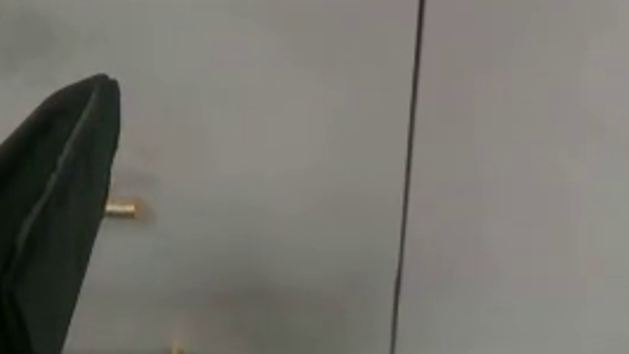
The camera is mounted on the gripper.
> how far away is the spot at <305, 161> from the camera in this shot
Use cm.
Approximately 41.5 centimetres.
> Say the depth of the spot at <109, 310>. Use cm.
Approximately 56.2 centimetres.
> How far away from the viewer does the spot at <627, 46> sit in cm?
Approximately 34.3 centimetres.
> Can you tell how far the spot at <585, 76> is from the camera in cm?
Approximately 36.2 centimetres.
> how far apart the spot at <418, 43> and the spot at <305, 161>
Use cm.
Approximately 10.1 centimetres.
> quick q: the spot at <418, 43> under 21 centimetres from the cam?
Nope.
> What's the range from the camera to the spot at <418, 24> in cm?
Approximately 33.7 centimetres.
